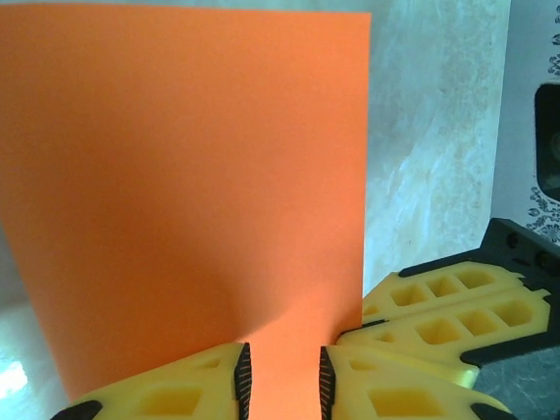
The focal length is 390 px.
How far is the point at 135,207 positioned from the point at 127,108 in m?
0.018

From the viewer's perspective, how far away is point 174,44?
7.2cm

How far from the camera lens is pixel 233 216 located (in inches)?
3.29

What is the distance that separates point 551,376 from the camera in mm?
97

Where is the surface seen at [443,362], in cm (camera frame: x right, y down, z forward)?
(4.3, 4.0, 9.8)

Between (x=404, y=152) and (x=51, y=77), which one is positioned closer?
(x=51, y=77)

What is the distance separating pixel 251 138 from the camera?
8.0cm

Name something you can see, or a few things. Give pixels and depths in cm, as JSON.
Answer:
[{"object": "orange paper", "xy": [173, 180], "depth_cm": 7.5}]

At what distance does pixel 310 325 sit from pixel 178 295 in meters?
0.041

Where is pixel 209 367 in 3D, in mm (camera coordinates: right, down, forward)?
(-14, 32, 77)

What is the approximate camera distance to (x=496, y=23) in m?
0.415

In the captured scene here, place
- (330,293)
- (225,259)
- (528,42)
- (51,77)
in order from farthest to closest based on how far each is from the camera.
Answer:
(528,42)
(330,293)
(225,259)
(51,77)

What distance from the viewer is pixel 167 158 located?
74mm

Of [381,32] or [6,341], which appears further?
[381,32]

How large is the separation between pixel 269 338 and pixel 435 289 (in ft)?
0.219

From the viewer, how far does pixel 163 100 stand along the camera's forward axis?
0.072 m

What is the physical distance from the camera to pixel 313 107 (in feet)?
0.275

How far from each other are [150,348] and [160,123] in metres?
0.047
